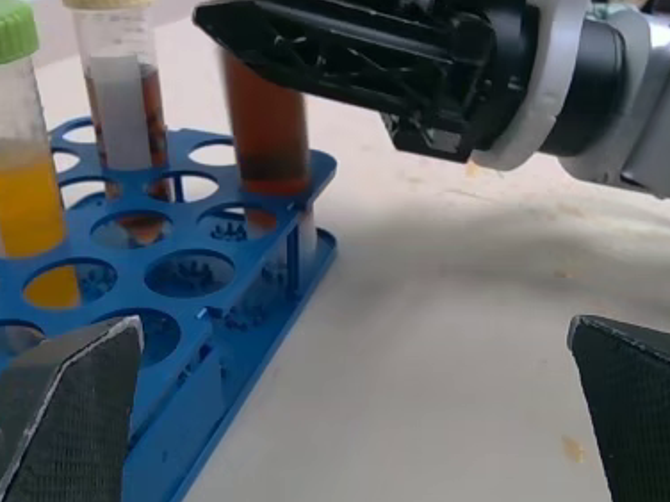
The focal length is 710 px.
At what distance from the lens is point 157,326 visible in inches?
7.91

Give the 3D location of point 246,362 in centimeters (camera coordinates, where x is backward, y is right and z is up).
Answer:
(-23.9, -3.0, -3.8)

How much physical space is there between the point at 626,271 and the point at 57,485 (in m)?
0.281

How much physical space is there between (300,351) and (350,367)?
0.019 m

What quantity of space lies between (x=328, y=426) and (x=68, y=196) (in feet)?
0.452

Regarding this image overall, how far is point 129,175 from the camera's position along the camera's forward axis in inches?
10.77

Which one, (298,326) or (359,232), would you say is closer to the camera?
(298,326)

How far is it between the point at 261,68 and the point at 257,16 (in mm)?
17

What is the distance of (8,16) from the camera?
0.610ft

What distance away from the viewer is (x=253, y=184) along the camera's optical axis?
262mm

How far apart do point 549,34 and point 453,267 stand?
4.31 inches

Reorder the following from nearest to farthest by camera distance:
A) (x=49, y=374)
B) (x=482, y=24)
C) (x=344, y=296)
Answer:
(x=49, y=374)
(x=482, y=24)
(x=344, y=296)

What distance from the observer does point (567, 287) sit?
292 mm

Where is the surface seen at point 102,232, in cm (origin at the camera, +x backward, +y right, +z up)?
(-24.3, -8.2, 0.7)

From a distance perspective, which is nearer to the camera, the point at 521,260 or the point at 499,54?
the point at 499,54

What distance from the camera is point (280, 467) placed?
20.4cm

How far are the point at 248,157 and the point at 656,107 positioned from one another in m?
0.142

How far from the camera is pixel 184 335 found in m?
0.189

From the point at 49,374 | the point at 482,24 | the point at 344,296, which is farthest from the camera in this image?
the point at 344,296

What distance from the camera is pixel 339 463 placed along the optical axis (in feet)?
0.675

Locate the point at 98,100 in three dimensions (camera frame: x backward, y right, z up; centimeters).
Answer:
(-26.4, -9.0, 5.7)

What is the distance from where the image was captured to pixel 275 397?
229mm

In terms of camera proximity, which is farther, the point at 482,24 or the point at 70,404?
the point at 482,24
